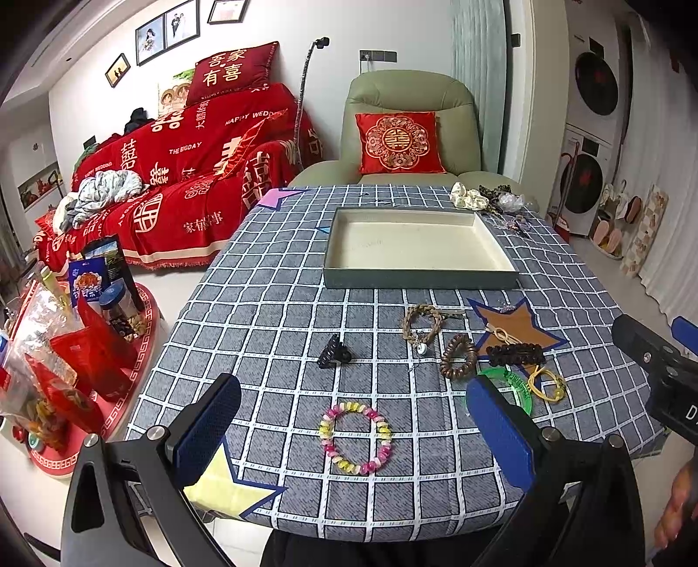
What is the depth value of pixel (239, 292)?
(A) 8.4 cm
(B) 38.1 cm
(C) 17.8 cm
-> (B) 38.1 cm
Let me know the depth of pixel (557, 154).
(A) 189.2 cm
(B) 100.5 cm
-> (B) 100.5 cm
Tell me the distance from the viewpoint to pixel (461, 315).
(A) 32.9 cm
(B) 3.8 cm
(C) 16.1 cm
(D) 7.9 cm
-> (A) 32.9 cm
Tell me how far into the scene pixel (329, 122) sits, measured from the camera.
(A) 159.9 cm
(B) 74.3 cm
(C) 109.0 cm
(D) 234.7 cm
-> (A) 159.9 cm
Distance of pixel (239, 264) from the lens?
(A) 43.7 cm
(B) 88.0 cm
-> (A) 43.7 cm
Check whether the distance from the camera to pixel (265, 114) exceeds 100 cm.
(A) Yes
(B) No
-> (A) Yes
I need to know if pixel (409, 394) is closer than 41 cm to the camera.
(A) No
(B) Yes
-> (B) Yes
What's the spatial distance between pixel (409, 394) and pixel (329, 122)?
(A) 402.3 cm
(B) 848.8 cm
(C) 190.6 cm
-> (C) 190.6 cm
